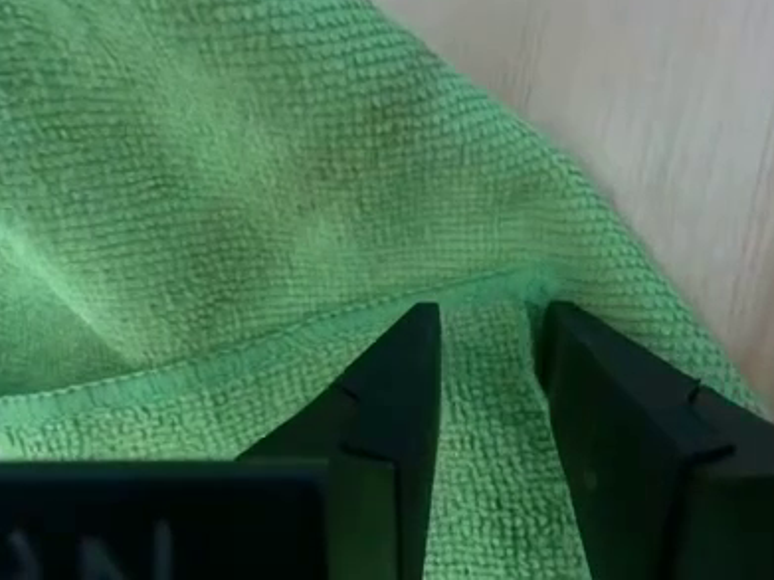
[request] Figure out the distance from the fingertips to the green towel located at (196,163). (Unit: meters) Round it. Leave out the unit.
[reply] 0.06
